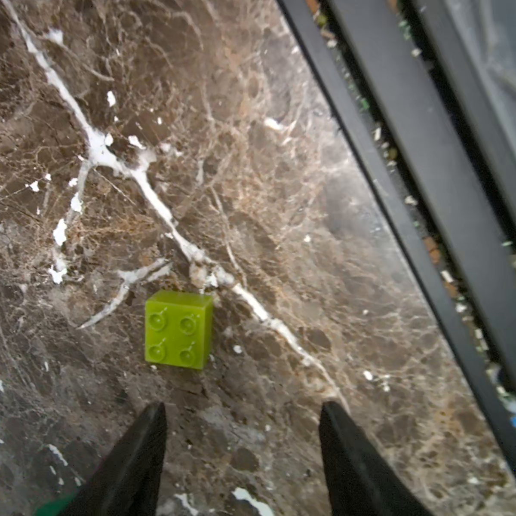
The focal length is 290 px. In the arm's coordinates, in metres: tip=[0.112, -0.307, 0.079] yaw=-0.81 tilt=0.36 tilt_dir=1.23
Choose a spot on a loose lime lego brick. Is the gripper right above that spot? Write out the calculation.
Loose lime lego brick: at (180, 329)
Where the gripper would land: (258, 328)
Gap right in the image: about -0.037 m
Gap up in the image: about 0.006 m
Image right, in the arm's axes = (cos(yaw), sin(yaw)) = (cos(-0.81), sin(-0.81)) = (0.689, -0.724)
Image up, in the arm's axes = (-sin(yaw), cos(yaw)) = (0.724, 0.689)
Move = gap right * image right + gap up * image up = -0.037 * (0.689, -0.724) + 0.006 * (0.724, 0.689) = (-0.021, 0.031) m
Goal = tip + move = (0.112, -0.307) + (-0.021, 0.031) = (0.091, -0.276) m
Length of the move = sqrt((-0.021)^2 + 0.031^2) = 0.037 m
Lined up (within 0.02 m)? 0.037 >= 0.02, so no
